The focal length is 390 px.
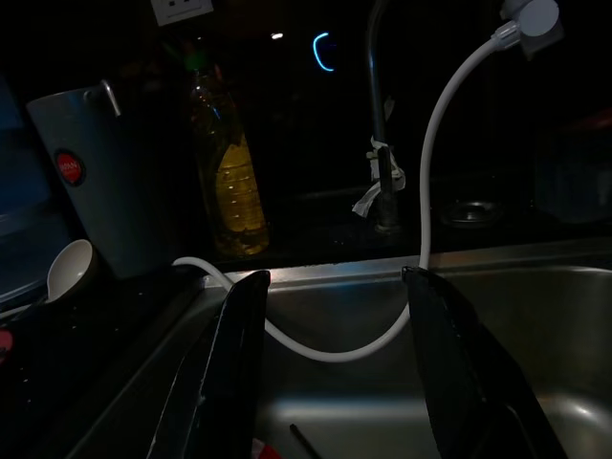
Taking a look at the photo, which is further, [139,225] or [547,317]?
[139,225]

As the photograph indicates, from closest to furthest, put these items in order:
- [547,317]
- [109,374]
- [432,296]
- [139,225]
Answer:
[432,296] < [109,374] < [547,317] < [139,225]

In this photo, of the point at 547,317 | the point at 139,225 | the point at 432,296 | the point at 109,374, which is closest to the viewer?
the point at 432,296

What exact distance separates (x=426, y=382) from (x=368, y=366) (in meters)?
0.443

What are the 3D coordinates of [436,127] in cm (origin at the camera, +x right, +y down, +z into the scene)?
(13.3, -9.5, 39.1)

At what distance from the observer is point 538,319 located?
1.456 ft

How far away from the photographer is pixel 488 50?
336 mm

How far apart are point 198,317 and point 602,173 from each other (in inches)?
19.38

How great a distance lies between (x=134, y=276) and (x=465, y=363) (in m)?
0.513

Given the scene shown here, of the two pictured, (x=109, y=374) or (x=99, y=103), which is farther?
(x=99, y=103)

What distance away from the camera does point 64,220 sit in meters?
0.604

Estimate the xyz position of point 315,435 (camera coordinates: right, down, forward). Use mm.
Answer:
(13, 280, 501)

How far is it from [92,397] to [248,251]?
25.9cm

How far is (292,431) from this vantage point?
20.07 inches

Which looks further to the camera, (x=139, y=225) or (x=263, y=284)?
(x=139, y=225)

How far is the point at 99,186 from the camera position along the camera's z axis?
47.7 centimetres

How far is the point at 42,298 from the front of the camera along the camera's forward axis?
0.492 meters

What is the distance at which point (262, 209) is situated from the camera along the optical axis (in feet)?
1.727

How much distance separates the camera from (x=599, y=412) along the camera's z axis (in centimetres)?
43.5

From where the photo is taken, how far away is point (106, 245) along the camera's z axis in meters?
0.503

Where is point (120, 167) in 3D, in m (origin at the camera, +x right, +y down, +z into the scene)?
(-0.229, -0.066, 0.478)

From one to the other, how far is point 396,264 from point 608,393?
27.1 cm

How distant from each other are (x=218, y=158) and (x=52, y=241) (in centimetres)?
30.8
